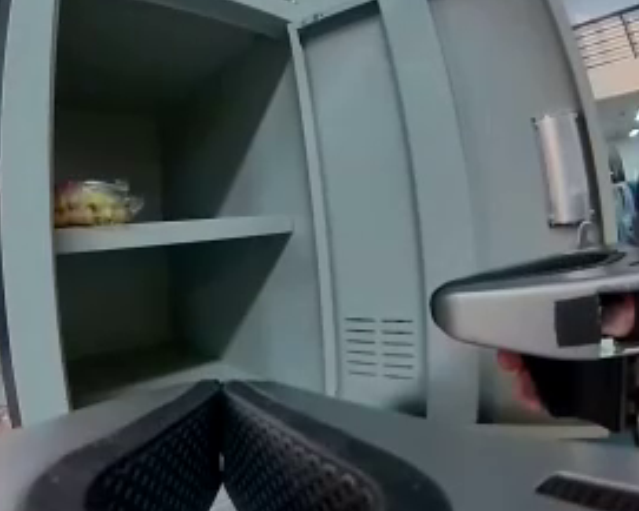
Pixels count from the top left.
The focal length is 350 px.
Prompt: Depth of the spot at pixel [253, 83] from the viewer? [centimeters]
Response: 41.4 cm

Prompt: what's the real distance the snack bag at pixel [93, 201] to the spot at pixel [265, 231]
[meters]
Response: 0.179 m

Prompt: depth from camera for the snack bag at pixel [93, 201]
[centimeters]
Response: 23.3 cm

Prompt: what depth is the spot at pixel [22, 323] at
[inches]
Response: 6.2 in

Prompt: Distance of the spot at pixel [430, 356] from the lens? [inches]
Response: 12.6 in

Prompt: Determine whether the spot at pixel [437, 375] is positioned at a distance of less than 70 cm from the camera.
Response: yes

